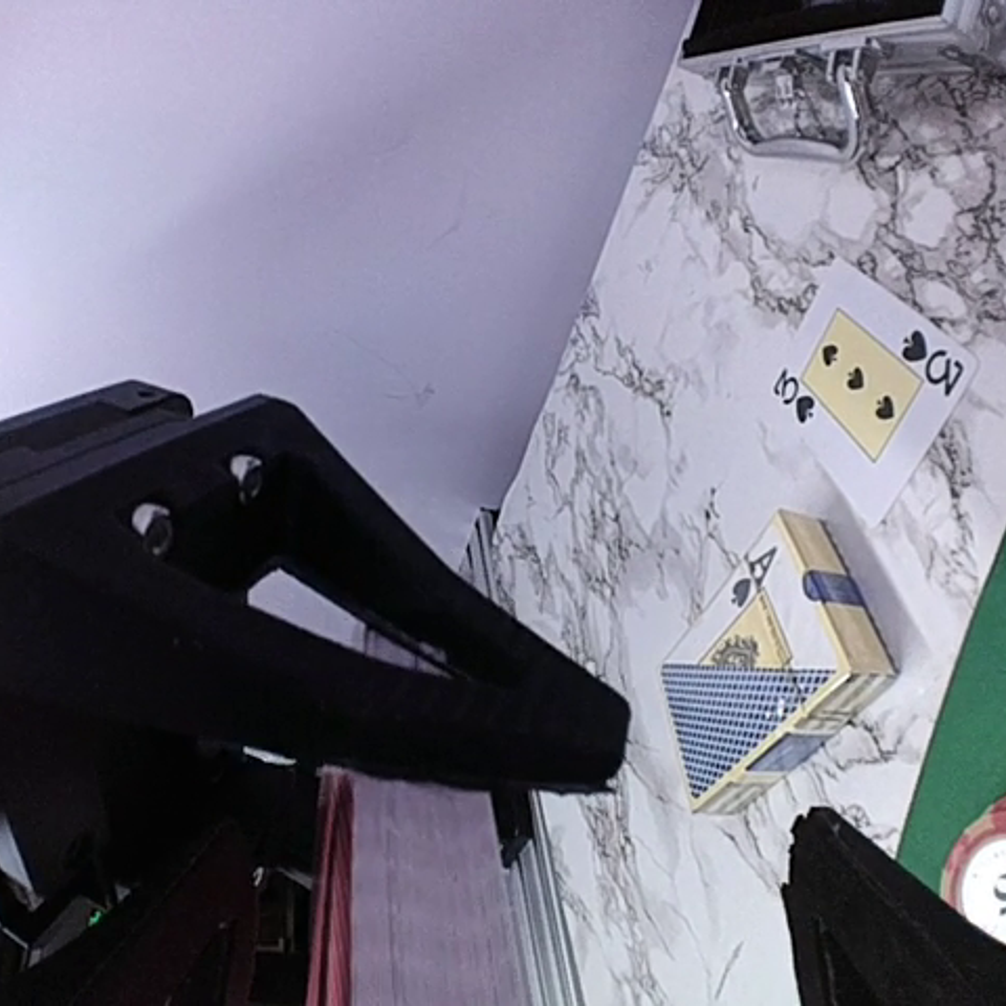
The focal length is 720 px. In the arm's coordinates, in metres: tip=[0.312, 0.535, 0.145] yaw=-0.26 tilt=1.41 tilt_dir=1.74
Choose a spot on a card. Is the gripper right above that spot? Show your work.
Card: at (872, 386)
Going straight down, the gripper lands at: (525, 863)
Error right in the image ~ 0.002 m
Error up in the image ~ 0.143 m
Image right, in the arm's axes = (cos(yaw), sin(yaw)) = (cos(-0.26), sin(-0.26)) = (0.966, -0.257)
Image up, in the arm's axes = (-sin(yaw), cos(yaw)) = (0.257, 0.966)
Move = error right * image right + error up * image up = 0.002 * (0.966, -0.257) + 0.143 * (0.257, 0.966) = (0.039, 0.138) m
Goal = tip + move = (0.312, 0.535) + (0.039, 0.138) = (0.351, 0.673) m
Distance to move = sqrt(0.039**2 + 0.138**2) = 0.143 m
Lined up (within 0.02 m)? 0.143 >= 0.02, so no
